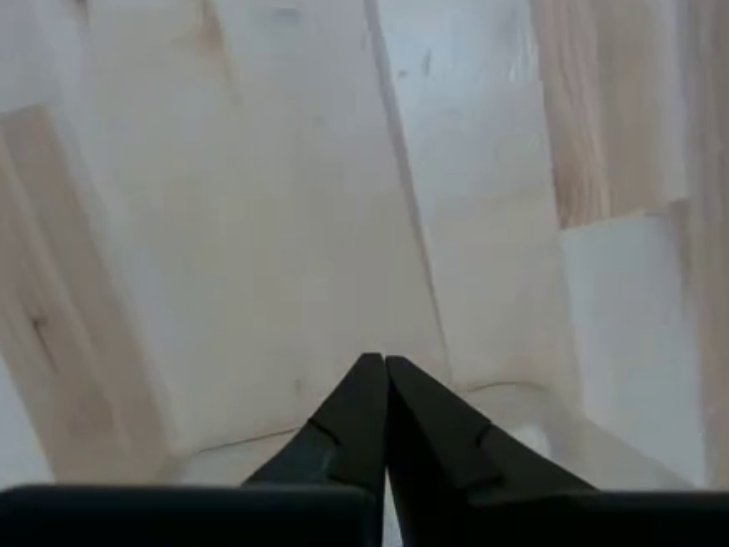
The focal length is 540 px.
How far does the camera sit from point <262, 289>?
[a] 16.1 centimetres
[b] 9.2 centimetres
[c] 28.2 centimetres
[a] 16.1 centimetres
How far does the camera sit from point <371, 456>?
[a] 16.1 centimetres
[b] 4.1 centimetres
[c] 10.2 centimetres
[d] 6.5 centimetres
[d] 6.5 centimetres
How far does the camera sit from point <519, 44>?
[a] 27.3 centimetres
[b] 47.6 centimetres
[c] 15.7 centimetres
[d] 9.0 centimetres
[c] 15.7 centimetres
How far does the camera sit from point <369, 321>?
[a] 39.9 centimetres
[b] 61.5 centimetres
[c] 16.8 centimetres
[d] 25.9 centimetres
[c] 16.8 centimetres
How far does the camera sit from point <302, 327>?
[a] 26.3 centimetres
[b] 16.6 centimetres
[b] 16.6 centimetres
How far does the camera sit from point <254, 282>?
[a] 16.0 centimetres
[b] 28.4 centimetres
[a] 16.0 centimetres
